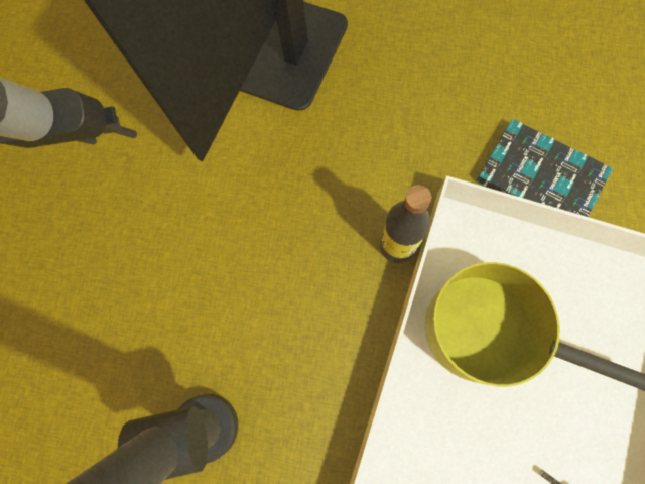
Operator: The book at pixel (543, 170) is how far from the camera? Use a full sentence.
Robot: Seen from the camera, the book at pixel (543, 170) lies at a depth of 76.9 cm.
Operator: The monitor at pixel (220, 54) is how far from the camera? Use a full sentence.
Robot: Seen from the camera, the monitor at pixel (220, 54) lies at a depth of 63.5 cm.
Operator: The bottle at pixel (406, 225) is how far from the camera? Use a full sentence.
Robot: Seen from the camera, the bottle at pixel (406, 225) lies at a depth of 60.4 cm.
